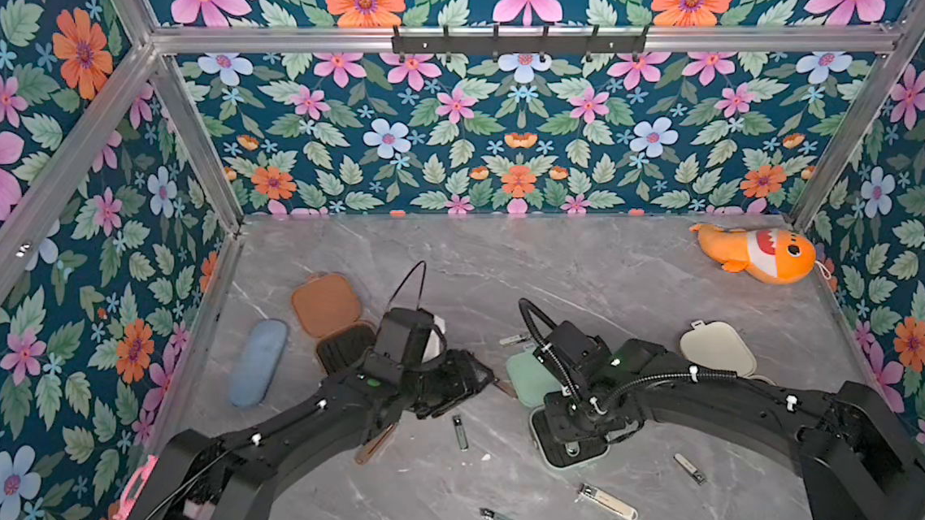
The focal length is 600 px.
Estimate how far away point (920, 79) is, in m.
0.94
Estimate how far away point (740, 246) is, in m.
1.10
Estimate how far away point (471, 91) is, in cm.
104.8
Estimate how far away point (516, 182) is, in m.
1.20
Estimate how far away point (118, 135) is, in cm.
90.9
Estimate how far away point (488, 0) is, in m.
0.91
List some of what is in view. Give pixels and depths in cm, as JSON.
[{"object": "small green nail clipper", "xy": [501, 519], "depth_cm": 85.1}, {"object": "orange clownfish plush toy", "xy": [769, 253], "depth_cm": 105.7}, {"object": "black hook rail", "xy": [495, 44], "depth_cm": 94.0}, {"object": "small silver nail clipper", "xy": [691, 468], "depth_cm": 89.2}, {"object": "cream large nail clipper", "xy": [591, 493], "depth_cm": 86.7}]
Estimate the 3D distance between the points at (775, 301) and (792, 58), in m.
0.42
